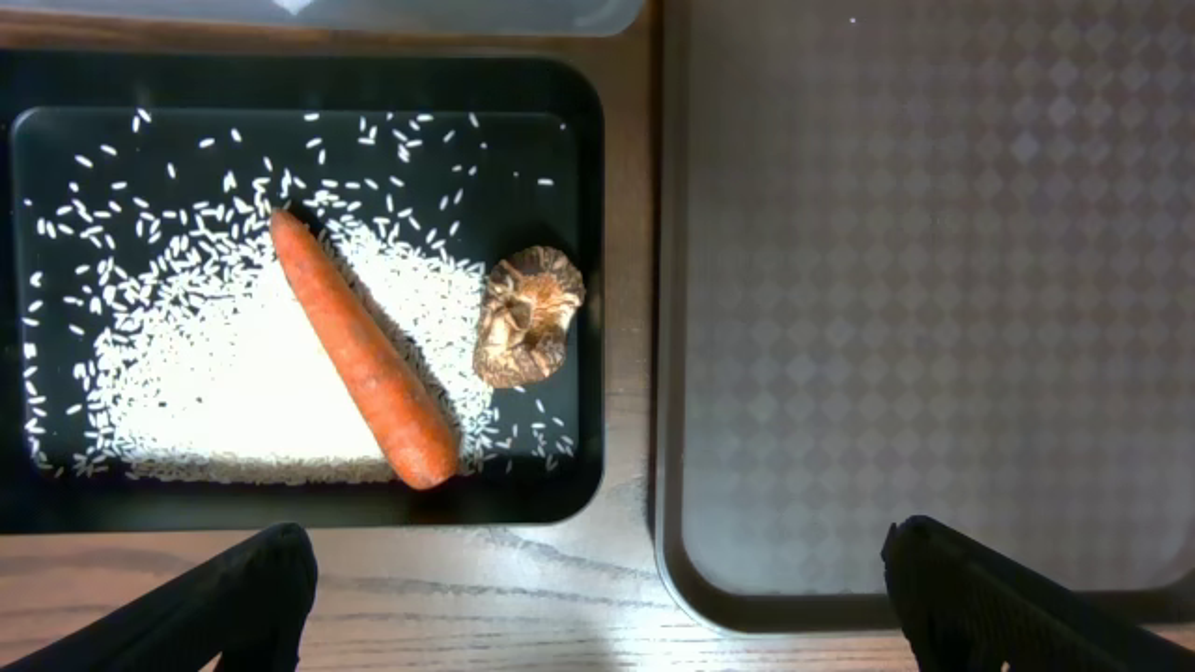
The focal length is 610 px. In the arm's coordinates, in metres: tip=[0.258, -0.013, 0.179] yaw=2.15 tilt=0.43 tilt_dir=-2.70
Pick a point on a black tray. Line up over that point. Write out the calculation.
Black tray: pixel (60, 83)
Going straight down, the gripper lands at: (573, 398)
Error right in the image ≈ -0.217 m
Error up in the image ≈ 0.134 m
Image right, in the arm's axes = (cos(yaw), sin(yaw)) = (cos(2.15), sin(2.15)) = (-0.547, 0.837)
Image up, in the arm's axes = (-sin(yaw), cos(yaw)) = (-0.837, -0.547)
Move = error right × image right + error up × image up = -0.217 × (-0.547, 0.837) + 0.134 × (-0.837, -0.547) = (0.007, -0.255) m
New position = tip + move = (0.258, -0.013) + (0.007, -0.255) = (0.265, -0.268) m
Distance to move = √(0.007² + (-0.255)²) = 0.255 m
Lined up before moving (within 0.02 m)? 0.255 ≥ 0.02, so no
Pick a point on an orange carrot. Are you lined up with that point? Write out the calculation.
Orange carrot: pixel (396, 404)
Going straight down, the gripper lands at: (573, 398)
Error right in the image ≈ -0.075 m
Error up in the image ≈ 0.001 m
Image right, in the arm's axes = (cos(yaw), sin(yaw)) = (cos(2.15), sin(2.15)) = (-0.547, 0.837)
Image up, in the arm's axes = (-sin(yaw), cos(yaw)) = (-0.837, -0.547)
Move = error right × image right + error up × image up = -0.075 × (-0.547, 0.837) + 0.001 × (-0.837, -0.547) = (0.040, -0.063) m
New position = tip + move = (0.258, -0.013) + (0.040, -0.063) = (0.298, -0.076) m
Distance to move = √(0.040² + (-0.063)²) = 0.075 m
Lined up (within 0.02 m)? 0.075 ≥ 0.02, so no
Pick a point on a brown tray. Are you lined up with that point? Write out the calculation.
Brown tray: pixel (927, 245)
Going straight down, the gripper lands at: (573, 398)
Error right in the image ≈ 0.167 m
Error up in the image ≈ 0.075 m
Image right, in the arm's axes = (cos(yaw), sin(yaw)) = (cos(2.15), sin(2.15)) = (-0.547, 0.837)
Image up, in the arm's axes = (-sin(yaw), cos(yaw)) = (-0.837, -0.547)
Move = error right × image right + error up × image up = 0.167 × (-0.547, 0.837) + 0.075 × (-0.837, -0.547) = (-0.154, 0.099) m
New position = tip + move = (0.258, -0.013) + (-0.154, 0.099) = (0.104, 0.086) m
Distance to move = √((-0.154)² + 0.099²) = 0.183 m
Lined up (within 0.02 m)? 0.183 ≥ 0.02, so no
